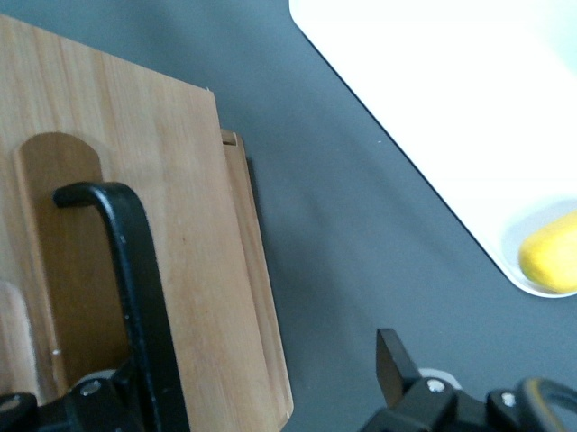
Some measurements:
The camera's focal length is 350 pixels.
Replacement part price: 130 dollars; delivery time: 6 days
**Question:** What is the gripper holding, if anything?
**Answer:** Nothing that can be clearly seen

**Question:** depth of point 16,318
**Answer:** Approximately 0.122 m.

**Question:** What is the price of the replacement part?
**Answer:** The replacement part costs 130 dollars.

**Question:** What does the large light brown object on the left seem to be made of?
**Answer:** Wood

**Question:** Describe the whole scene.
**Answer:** A light wooden object with a darker, round-topped wooden piece on it fills the left side, resting on a blue-grey surface. A white tray or board with a yellow object near its corner is at the upper right. Black gripper parts with screws show along the bottom edge.

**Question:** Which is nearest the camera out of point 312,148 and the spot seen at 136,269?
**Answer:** The spot seen at 136,269.

